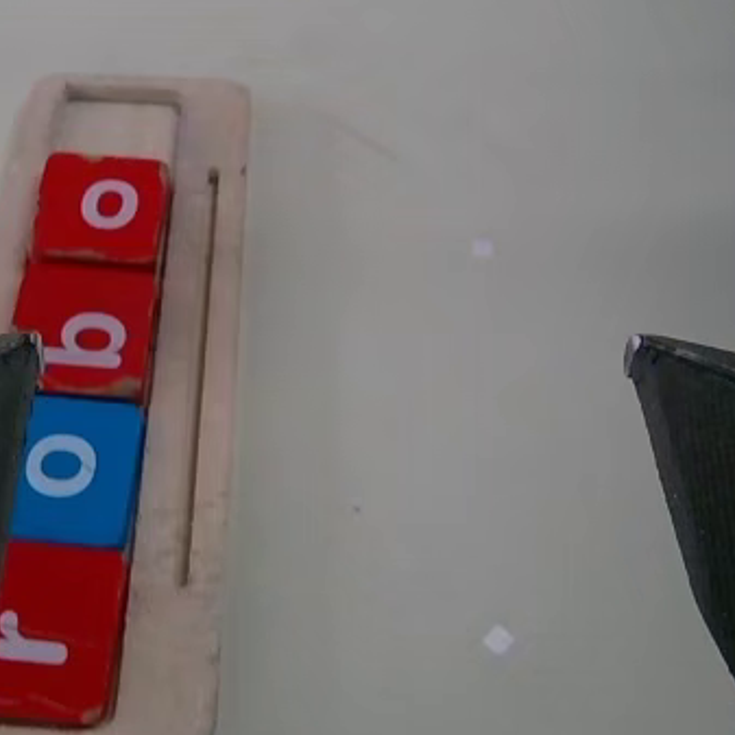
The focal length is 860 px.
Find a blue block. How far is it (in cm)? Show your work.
Position in the image: (79, 467)
Edges: (70, 545), (86, 399)
Size in the image = sqrt((86 - 70)^2 + (545 - 399)^2) = 147 px
Actual size ≈ 3.0 cm
Depth = focal length * actual size / size in the image = 860 * 3.0 / 147 = 17.6 cm
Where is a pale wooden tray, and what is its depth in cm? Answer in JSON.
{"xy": [186, 125], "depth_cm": 23.0}
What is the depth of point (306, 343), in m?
0.200
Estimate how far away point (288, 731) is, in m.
0.157
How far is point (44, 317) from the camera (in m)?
0.192
